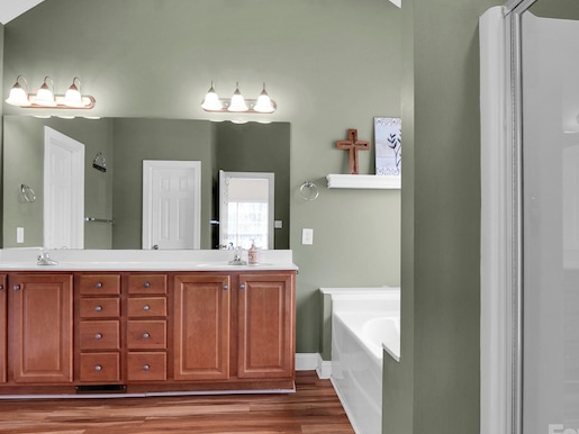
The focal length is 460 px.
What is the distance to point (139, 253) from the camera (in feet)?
11.3

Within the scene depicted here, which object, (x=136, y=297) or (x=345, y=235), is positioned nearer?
(x=136, y=297)

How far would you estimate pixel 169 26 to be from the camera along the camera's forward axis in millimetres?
3543

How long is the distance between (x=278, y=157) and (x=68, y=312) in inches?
69.8

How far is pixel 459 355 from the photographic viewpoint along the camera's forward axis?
1.44 meters

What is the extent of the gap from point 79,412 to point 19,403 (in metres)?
0.46

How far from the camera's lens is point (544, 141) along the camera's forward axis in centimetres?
134

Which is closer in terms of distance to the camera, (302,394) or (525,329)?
(525,329)

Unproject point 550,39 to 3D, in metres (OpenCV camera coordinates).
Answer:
(0.77, -0.52, 1.34)

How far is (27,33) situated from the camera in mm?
3519

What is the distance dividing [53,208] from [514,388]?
3.25m

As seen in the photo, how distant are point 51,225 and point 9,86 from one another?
110 cm

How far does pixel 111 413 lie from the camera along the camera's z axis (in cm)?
274

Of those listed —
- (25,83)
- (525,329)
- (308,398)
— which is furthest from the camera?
(25,83)

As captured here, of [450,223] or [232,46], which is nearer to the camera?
[450,223]

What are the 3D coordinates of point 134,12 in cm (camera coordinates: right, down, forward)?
(-117, -154, 354)

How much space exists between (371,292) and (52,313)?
2.14 m

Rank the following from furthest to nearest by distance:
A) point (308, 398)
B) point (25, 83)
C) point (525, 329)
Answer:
1. point (25, 83)
2. point (308, 398)
3. point (525, 329)

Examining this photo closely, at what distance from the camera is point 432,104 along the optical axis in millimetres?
1442

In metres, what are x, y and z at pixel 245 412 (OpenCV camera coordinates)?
(-0.26, 1.16, 2.74)

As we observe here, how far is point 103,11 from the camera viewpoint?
11.6ft

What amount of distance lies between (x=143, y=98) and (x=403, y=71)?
2498 mm

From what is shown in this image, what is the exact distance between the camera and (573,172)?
1316mm
